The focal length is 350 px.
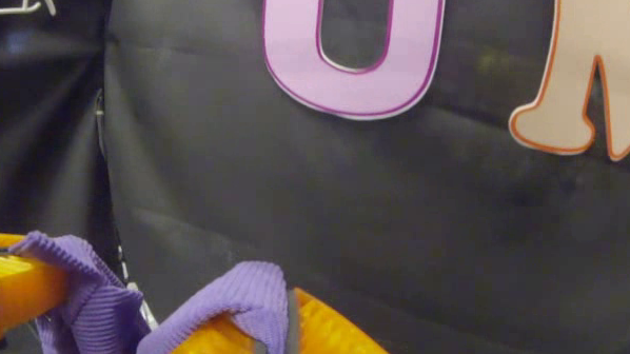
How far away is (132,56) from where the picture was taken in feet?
1.879

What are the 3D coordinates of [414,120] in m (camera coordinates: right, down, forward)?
(0.130, -0.080, 0.418)

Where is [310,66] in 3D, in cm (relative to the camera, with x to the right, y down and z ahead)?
(-0.4, -17.3, 44.6)

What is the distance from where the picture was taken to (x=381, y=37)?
391 millimetres

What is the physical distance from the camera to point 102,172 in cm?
71.6

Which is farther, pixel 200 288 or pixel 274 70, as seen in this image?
pixel 200 288

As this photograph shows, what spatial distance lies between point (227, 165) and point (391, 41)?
1.141 ft

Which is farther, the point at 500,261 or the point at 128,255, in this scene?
the point at 128,255

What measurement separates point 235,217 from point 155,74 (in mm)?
345

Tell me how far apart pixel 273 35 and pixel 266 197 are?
290 millimetres

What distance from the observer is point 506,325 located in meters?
0.439

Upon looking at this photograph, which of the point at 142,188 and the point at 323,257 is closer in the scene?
the point at 323,257

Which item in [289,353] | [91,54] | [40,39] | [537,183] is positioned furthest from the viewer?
[91,54]

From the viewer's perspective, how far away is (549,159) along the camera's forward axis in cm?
35.3

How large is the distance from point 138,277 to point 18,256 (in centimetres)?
83.0

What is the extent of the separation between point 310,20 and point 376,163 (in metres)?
0.243

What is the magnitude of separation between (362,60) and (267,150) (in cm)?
21.3

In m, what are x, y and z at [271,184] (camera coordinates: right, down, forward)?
(-0.069, 0.015, 0.534)

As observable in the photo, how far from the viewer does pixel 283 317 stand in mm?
108

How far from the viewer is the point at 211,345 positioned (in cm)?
9.4

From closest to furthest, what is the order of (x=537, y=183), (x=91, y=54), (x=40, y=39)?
1. (x=537, y=183)
2. (x=40, y=39)
3. (x=91, y=54)

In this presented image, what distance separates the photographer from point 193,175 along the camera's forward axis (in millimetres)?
599

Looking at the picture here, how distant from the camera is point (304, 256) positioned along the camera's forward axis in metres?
0.553
